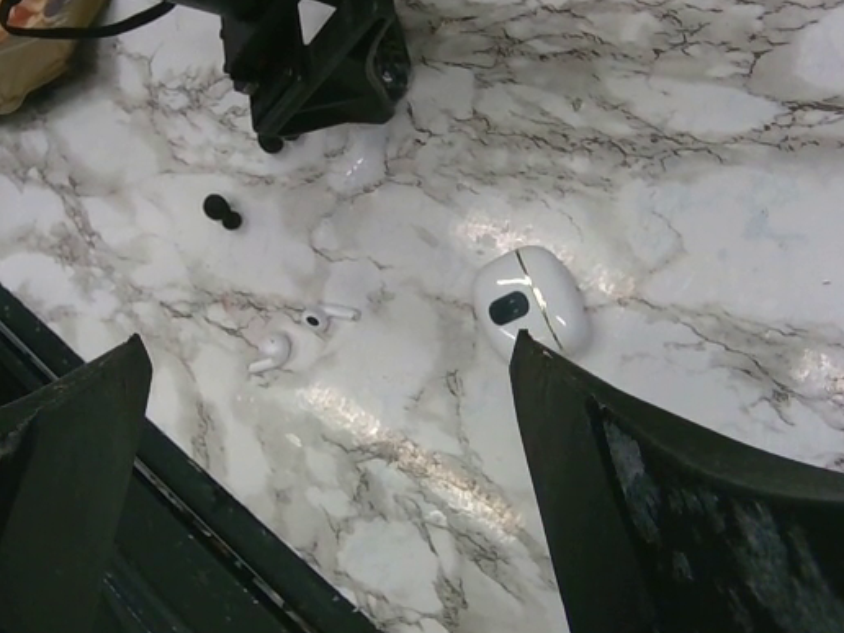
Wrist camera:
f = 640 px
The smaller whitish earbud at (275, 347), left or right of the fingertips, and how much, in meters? 0.04 meters left
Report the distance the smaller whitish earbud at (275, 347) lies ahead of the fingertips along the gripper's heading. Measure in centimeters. 12 centimeters
